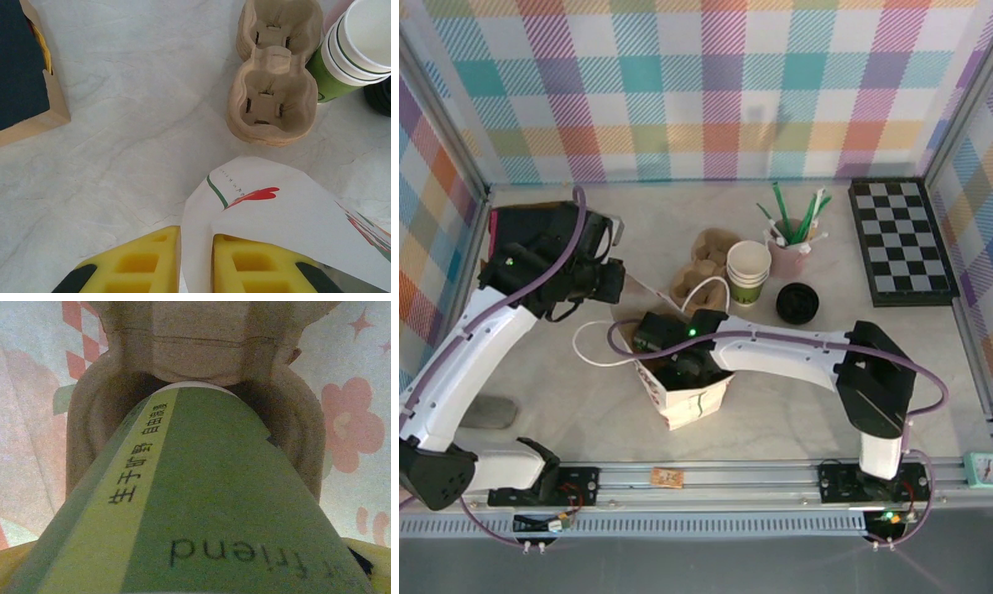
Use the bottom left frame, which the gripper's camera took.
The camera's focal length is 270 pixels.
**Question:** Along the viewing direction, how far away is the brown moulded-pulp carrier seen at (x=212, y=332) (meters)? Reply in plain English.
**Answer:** The brown moulded-pulp carrier seen at (x=212, y=332) lies at roughly 0.114 m from the camera.

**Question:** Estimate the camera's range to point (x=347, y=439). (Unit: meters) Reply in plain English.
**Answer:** In this image, the depth of point (x=347, y=439) is roughly 0.146 m.

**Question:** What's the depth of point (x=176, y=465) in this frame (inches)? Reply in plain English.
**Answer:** The depth of point (x=176, y=465) is 2.8 in.

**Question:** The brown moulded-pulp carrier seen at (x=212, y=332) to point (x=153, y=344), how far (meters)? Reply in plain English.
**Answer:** The vector from the brown moulded-pulp carrier seen at (x=212, y=332) to point (x=153, y=344) has a length of 0.026 m.

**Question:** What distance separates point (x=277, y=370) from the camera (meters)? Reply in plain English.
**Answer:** Point (x=277, y=370) appears at a camera distance of 0.118 m.

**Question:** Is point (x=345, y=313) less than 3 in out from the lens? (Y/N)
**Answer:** N.

